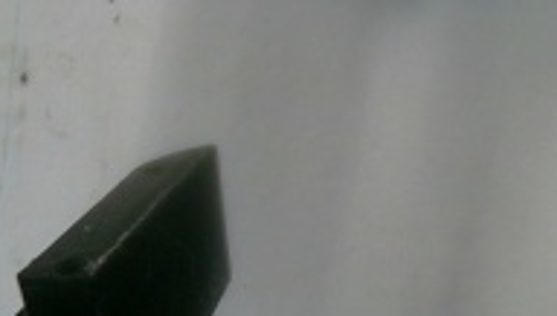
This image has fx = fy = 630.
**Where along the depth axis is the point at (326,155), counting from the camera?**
214 millimeters

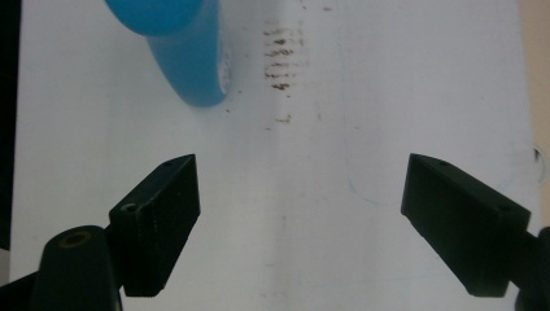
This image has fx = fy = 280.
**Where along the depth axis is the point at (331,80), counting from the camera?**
279 millimeters

